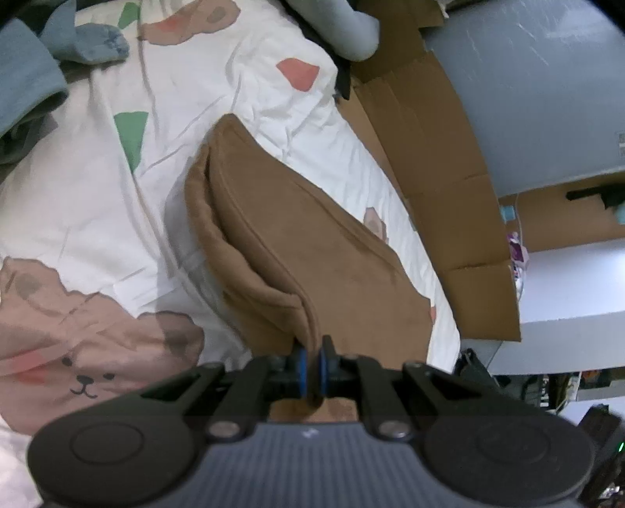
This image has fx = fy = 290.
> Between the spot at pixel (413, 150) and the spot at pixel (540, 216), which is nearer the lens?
The spot at pixel (413, 150)
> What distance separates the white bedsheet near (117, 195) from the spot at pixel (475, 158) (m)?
Approximately 0.604 m
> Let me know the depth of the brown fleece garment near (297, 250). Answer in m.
Approximately 0.347 m
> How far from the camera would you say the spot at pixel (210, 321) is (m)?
Approximately 0.268 m
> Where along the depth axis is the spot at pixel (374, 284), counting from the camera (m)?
Approximately 0.447 m
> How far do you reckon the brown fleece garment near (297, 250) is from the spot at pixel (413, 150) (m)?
Approximately 0.405 m
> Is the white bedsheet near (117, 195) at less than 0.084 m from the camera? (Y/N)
N
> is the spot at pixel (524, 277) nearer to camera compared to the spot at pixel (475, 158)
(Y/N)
N
